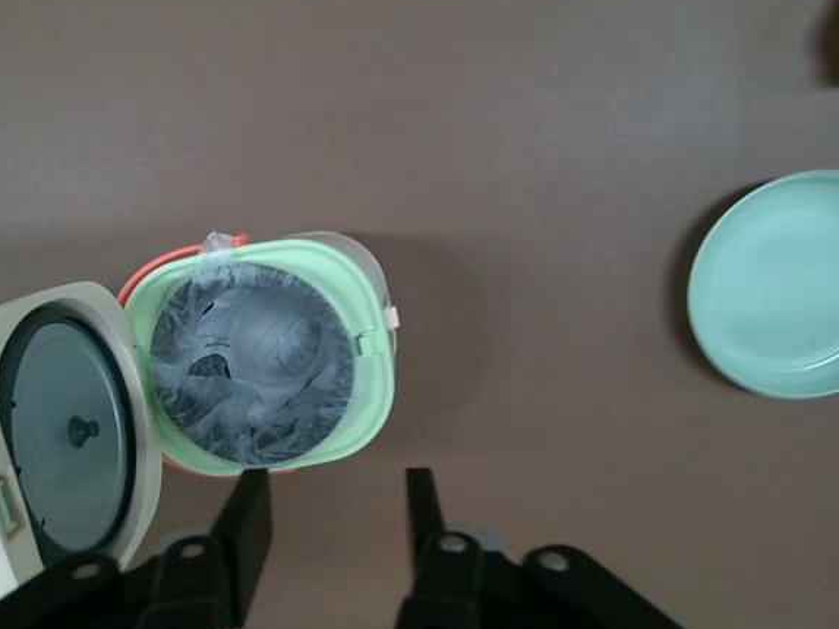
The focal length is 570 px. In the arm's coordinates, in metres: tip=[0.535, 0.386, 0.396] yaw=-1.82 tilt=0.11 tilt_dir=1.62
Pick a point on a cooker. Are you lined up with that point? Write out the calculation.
Cooker: pixel (259, 366)
Where the gripper would land: (412, 276)
Gap right in the picture: about -0.092 m
Gap up in the picture: about -0.033 m
Picture right, in the arm's axes = (cos(yaw), sin(yaw)) = (cos(-1.82), sin(-1.82)) = (-0.247, -0.969)
Picture up, in the arm's axes = (-sin(yaw), cos(yaw)) = (0.969, -0.247)
Move = gap right * picture right + gap up * picture up = -0.092 * (-0.247, -0.969) + (-0.033) * (0.969, -0.247) = (-0.009, 0.097) m
New position = tip + move = (0.535, 0.386) + (-0.009, 0.097) = (0.526, 0.483) m
Distance to move = sqrt((-0.009)^2 + 0.097^2) = 0.097 m
Lined up (within 0.02 m)? 0.097 >= 0.02, so no
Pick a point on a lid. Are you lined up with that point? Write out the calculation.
Lid: pixel (41, 433)
Where the gripper would land: (412, 276)
Gap right in the picture: about -0.184 m
Gap up in the picture: about -0.043 m
Picture right, in the arm's axes = (cos(yaw), sin(yaw)) = (cos(-1.82), sin(-1.82)) = (-0.247, -0.969)
Picture up, in the arm's axes = (-sin(yaw), cos(yaw)) = (0.969, -0.247)
Move = gap right * picture right + gap up * picture up = -0.184 * (-0.247, -0.969) + (-0.043) * (0.969, -0.247) = (0.004, 0.189) m
New position = tip + move = (0.535, 0.386) + (0.004, 0.189) = (0.539, 0.575) m
Distance to move = sqrt(0.004^2 + 0.189^2) = 0.189 m
Lined up (within 0.02 m)? 0.189 >= 0.02, so no
